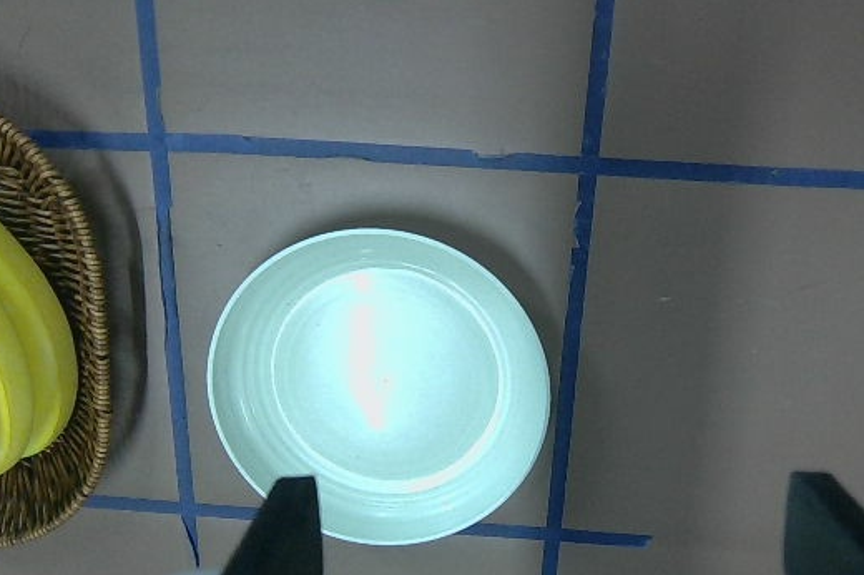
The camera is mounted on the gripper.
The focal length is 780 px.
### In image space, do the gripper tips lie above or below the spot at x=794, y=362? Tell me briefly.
In the photo, the gripper tips are below the spot at x=794, y=362.

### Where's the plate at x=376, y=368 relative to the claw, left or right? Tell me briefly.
My answer: left.

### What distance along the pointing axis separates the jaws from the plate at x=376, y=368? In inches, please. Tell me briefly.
11.5 inches or so.

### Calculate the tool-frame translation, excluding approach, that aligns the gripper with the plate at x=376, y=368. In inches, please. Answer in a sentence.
Go 3.5 inches left and 2.3 inches down.

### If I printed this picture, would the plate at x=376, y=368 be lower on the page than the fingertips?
No.

